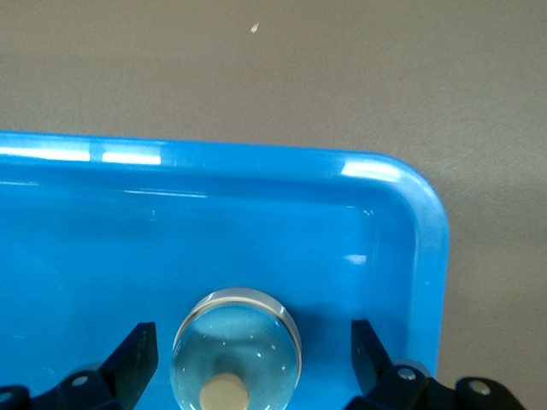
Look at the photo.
Are my fingertips within 4 centimetres of the blue bell? True or false?
true
